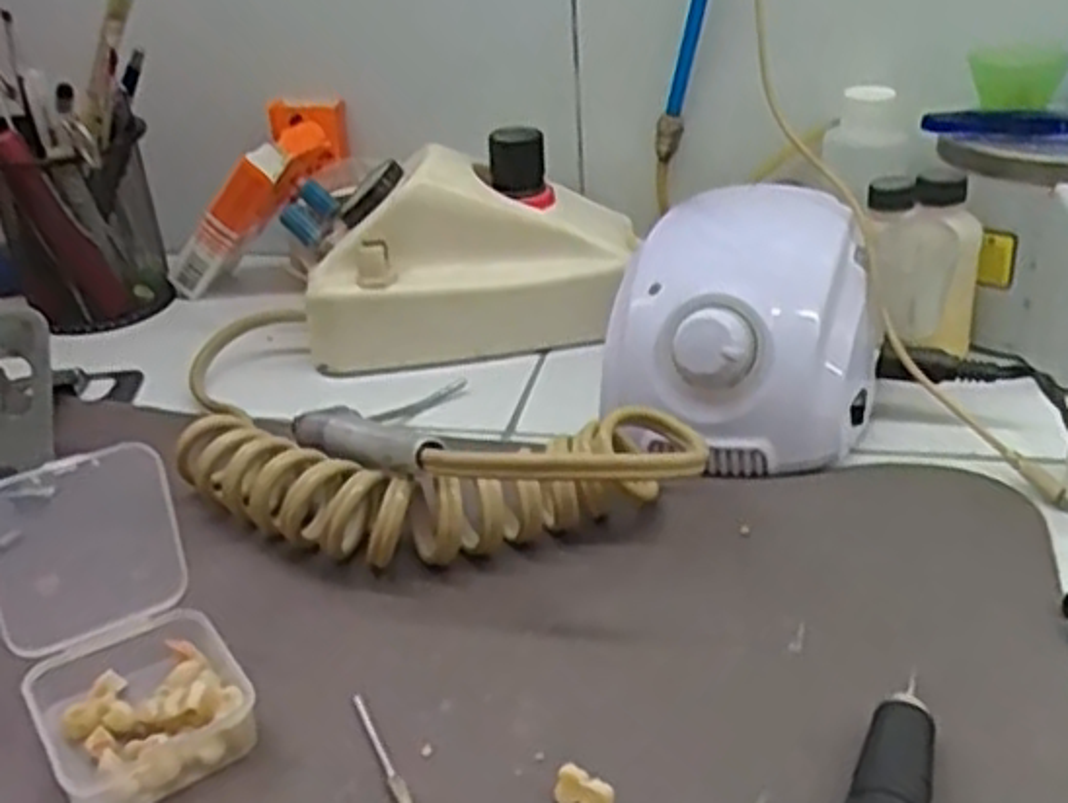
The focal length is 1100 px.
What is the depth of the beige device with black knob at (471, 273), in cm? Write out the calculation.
Edge pixels: (306, 280), (638, 240)
Actual size ≈ 16.6 cm
Apparent size = √((638 - 306)² + (280 - 240)²) = 334 px
Distance = focal length · actual size / apparent size = 1100 · 16.6 / 334 = 54.7 cm
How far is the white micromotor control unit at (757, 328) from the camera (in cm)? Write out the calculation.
Edge pixels: (739, 184), (739, 476)
Actual size ≈ 12.3 cm
Apparent size = 476 - 184 = 292 px
Distance = focal length · actual size / apparent size = 1100 · 12.3 / 292 = 46.3 cm
